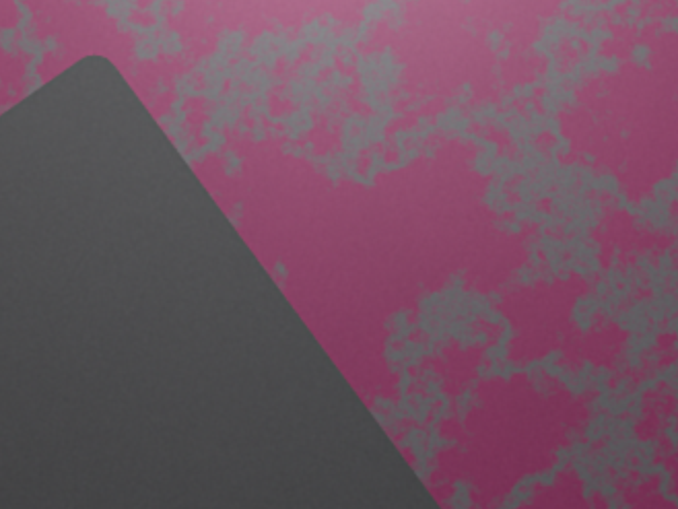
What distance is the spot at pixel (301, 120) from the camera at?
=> 23.9 inches
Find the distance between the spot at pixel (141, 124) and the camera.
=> 24.0 inches
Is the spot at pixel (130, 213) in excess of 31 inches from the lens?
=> no
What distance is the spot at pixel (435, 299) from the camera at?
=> 23.3 inches
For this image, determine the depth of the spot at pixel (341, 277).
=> 23.5 inches
